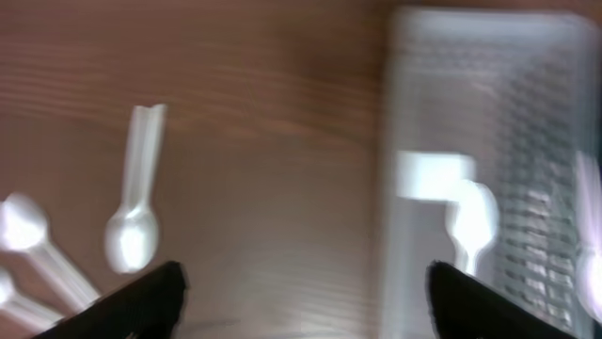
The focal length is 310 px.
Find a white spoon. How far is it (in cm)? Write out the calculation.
Pixel: (471, 222)
Edges: (446, 225), (497, 230)
Apparent size = √((497 − 446)² + (230 − 225)²) = 51 px
True size ≈ 4.8 cm
Depth = focal length × true size / apparent size = 310 × 4.8 / 51 = 29.2 cm
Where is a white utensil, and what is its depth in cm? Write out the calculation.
Pixel: (133, 226)
Edges: (129, 272), (139, 106)
Apparent size = √((139 − 129)² + (272 − 106)²) = 166 px
True size ≈ 16.9 cm
Depth = focal length × true size / apparent size = 310 × 16.9 / 166 = 31.6 cm
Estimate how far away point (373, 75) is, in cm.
30.4
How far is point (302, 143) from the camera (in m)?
0.305
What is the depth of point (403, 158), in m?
0.298
